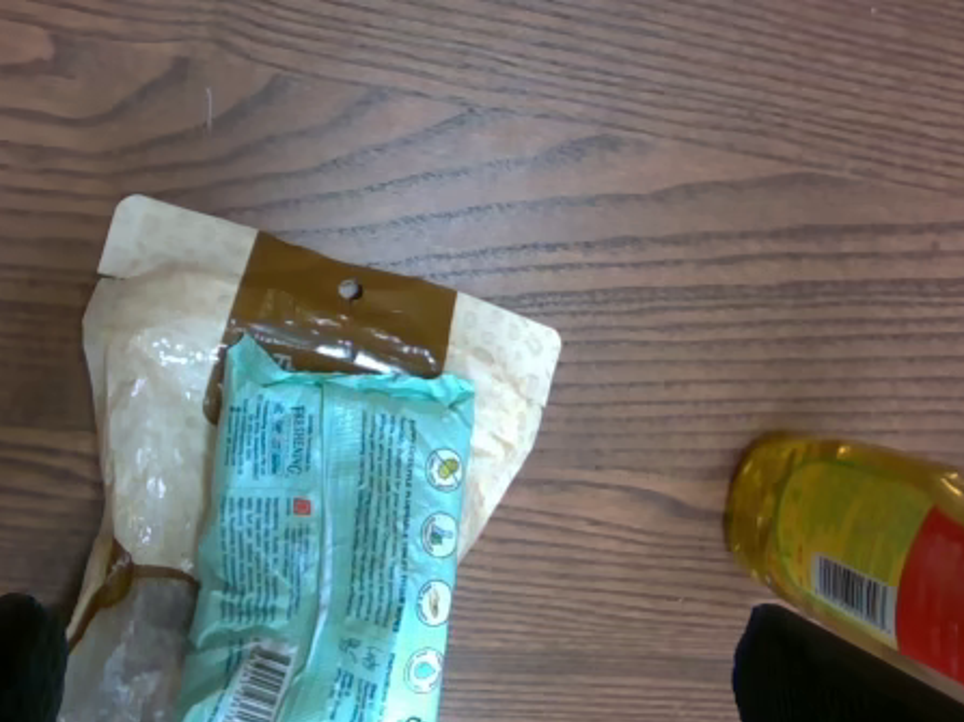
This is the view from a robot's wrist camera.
Input: If I tell someone standing where the camera is to look right of the teal pouch to find the bottle located at (874,537), is that correct advice?
(A) yes (B) no
Output: (A)
Input: If the teal pouch should be pushed away from the bottle located at (874,537), do the fingers go on its right or left side in the camera image?
(A) right (B) left
Output: (A)
